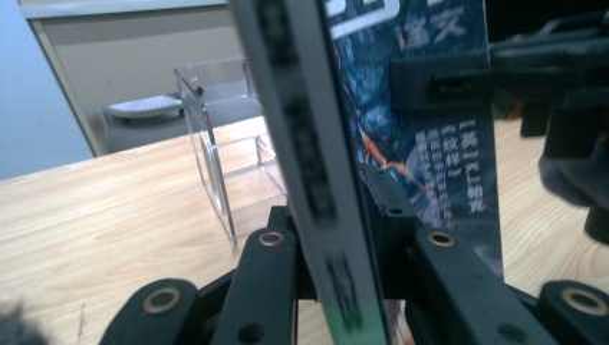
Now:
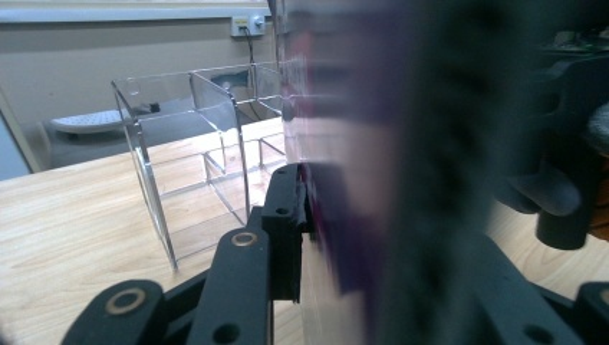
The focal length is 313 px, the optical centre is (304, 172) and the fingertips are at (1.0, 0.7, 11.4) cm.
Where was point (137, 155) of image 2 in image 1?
[199, 138]
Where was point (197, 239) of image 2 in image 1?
[252, 219]
